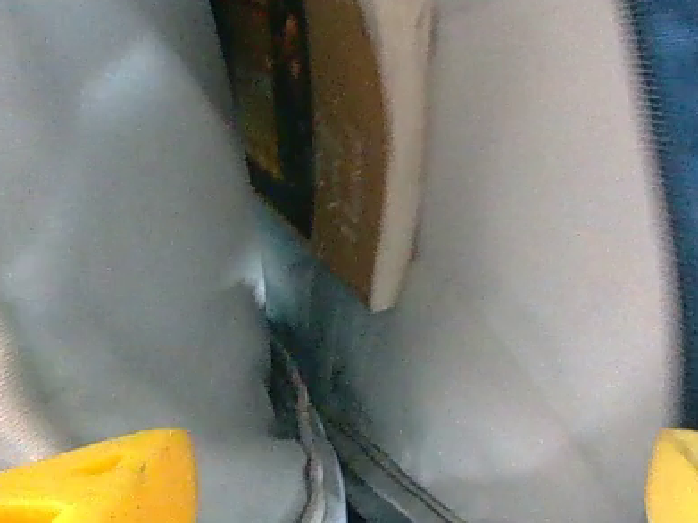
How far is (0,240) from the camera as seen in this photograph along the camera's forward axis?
164 millimetres

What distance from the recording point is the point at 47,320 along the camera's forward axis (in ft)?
0.57

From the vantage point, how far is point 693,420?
0.510 ft

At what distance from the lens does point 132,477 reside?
3.18 inches

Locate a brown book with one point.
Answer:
(338, 129)

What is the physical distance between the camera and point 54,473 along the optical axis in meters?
0.08

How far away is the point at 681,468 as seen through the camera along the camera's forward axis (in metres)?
0.08

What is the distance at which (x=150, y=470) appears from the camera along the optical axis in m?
0.08

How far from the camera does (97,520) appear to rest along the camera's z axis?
0.07 meters
